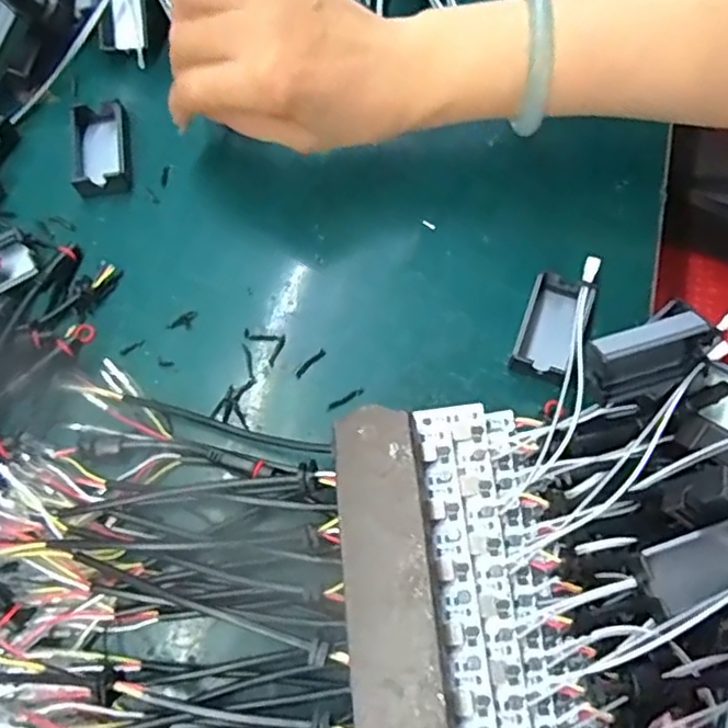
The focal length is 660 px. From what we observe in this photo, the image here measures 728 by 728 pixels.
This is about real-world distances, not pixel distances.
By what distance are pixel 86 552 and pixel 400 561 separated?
0.140m

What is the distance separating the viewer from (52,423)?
0.325m

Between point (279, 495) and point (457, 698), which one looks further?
point (279, 495)

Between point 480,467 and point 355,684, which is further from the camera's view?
point 480,467

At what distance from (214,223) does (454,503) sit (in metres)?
0.206

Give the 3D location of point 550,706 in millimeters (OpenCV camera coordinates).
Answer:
(74, 136, 260)

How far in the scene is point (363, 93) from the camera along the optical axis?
31.4 centimetres

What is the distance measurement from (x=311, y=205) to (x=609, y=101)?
6.42 inches

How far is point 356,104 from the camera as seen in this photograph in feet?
1.038

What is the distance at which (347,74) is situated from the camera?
30.6 cm

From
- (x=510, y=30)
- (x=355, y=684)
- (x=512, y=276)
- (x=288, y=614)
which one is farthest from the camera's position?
(x=512, y=276)

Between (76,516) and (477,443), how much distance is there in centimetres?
18.4

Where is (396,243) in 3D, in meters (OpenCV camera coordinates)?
(0.018, -0.065, 0.357)

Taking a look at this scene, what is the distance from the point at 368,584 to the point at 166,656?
0.102 metres

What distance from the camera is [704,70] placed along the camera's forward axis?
0.295m

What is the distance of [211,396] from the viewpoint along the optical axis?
12.86 inches

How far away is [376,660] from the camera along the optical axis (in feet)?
0.804

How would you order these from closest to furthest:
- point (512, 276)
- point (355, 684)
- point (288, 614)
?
point (355, 684) < point (288, 614) < point (512, 276)

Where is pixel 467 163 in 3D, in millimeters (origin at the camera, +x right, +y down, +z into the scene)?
(57, -110, 359)

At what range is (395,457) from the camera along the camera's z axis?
0.266 meters

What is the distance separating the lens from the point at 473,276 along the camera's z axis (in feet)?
1.137

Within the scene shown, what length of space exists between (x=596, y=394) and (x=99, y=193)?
0.946 feet

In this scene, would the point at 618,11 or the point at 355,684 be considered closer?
the point at 355,684
